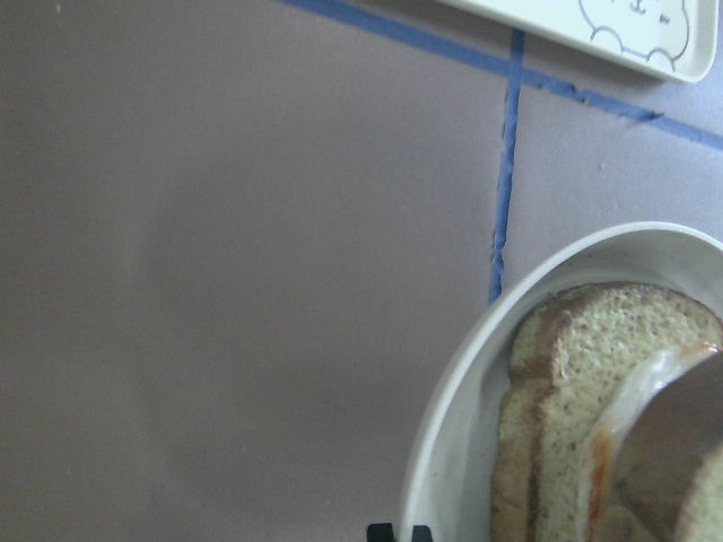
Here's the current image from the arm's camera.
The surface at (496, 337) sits 19 centimetres from the camera.
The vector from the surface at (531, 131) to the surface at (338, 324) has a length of 17 centimetres.
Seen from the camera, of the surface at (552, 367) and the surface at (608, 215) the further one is the surface at (608, 215).
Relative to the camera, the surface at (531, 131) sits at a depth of 32 centimetres.
